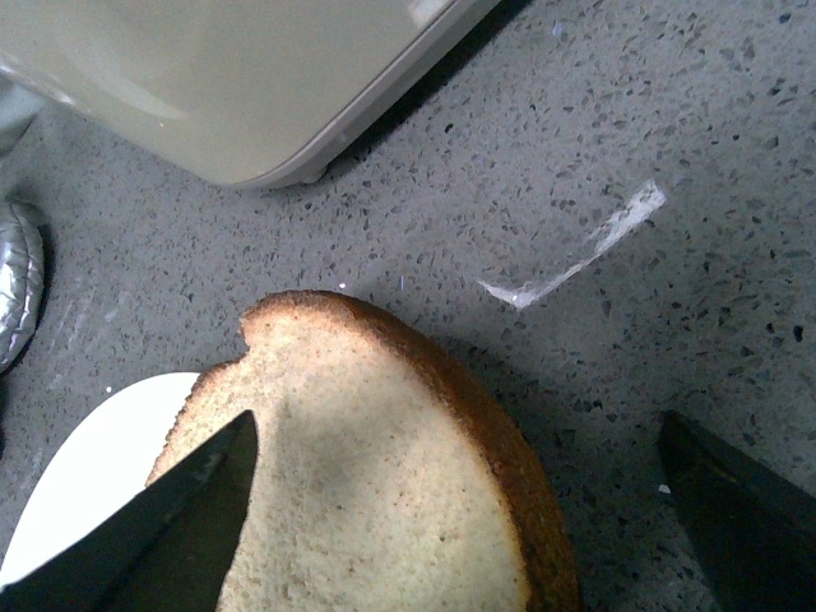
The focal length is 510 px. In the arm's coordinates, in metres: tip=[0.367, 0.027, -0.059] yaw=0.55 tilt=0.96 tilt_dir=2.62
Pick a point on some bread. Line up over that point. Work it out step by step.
Bread: at (403, 496)
Spot straight below the gripper: (448, 425)
Error right in the picture ~ -0.003 m
Error up in the picture ~ -0.012 m
Picture right, in the arm's axes = (cos(yaw), sin(yaw)) = (cos(0.55), sin(0.55)) = (0.853, 0.523)
Picture up, in the arm's axes = (-sin(yaw), cos(yaw)) = (-0.523, 0.853)
Move = error right * picture right + error up * picture up = -0.003 * (0.853, 0.523) + (-0.012) * (-0.523, 0.853) = (0.004, -0.012) m
Goal = tip + move = (0.367, 0.027) + (0.004, -0.012) = (0.371, 0.015) m
Length of the move = sqrt(0.004**2 + (-0.012)**2) = 0.013 m
Lined up to begin with (within 0.02 m)? 0.013 < 0.02, so yes
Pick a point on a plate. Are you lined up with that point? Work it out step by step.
Plate: at (100, 468)
Spot straight below the gripper: (448, 425)
Error right in the picture ~ -0.145 m
Error up in the picture ~ -0.013 m
Picture right, in the arm's axes = (cos(yaw), sin(yaw)) = (cos(0.55), sin(0.55)) = (0.853, 0.523)
Picture up, in the arm's axes = (-sin(yaw), cos(yaw)) = (-0.523, 0.853)
Move = error right * picture right + error up * picture up = -0.145 * (0.853, 0.523) + (-0.013) * (-0.523, 0.853) = (-0.117, -0.087) m
Goal = tip + move = (0.367, 0.027) + (-0.117, -0.087) = (0.250, -0.060) m
Length of the move = sqrt((-0.117)**2 + (-0.087)**2) = 0.146 m
Lined up (within 0.02 m)? 0.146 >= 0.02, so no
